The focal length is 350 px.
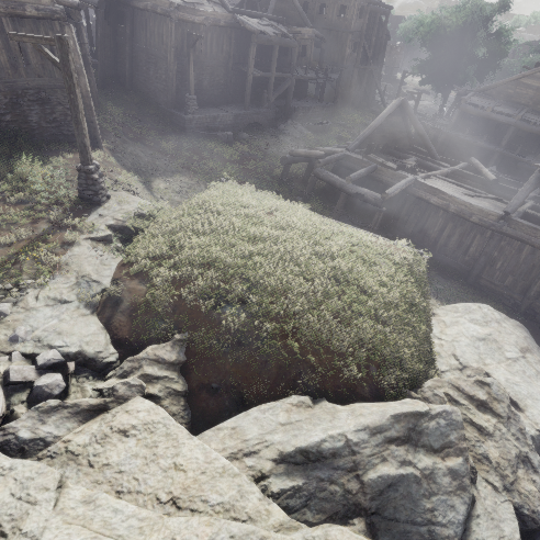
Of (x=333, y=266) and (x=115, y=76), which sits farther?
(x=115, y=76)

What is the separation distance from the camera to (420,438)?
23.1 feet

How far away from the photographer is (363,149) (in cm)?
2182

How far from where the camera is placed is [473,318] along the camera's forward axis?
13122mm

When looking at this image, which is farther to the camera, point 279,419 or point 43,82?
point 43,82

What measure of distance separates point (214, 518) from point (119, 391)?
3.19 metres

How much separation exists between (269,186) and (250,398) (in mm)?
16088

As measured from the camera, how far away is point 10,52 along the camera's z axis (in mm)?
13534

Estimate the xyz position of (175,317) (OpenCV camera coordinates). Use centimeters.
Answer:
(-227, 114, 855)

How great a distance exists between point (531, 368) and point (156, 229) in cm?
1308

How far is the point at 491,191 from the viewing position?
69.1 feet

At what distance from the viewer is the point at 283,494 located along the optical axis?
6.12m

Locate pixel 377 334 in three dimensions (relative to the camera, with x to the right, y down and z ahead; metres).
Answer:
(2.72, 1.62, 8.84)

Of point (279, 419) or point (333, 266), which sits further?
point (333, 266)

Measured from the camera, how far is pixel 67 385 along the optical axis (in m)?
7.37

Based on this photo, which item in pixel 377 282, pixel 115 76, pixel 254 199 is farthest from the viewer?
pixel 115 76

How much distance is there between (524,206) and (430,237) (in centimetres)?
468

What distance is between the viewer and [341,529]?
4880 mm

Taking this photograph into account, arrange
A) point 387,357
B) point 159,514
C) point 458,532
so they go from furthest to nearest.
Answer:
point 387,357
point 458,532
point 159,514

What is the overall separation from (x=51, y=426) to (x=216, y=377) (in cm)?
312

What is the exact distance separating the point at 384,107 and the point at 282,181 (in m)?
30.8

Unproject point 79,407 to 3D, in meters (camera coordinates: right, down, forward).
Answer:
(-3.50, 2.53, 6.62)

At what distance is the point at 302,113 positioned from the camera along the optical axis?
30107 mm
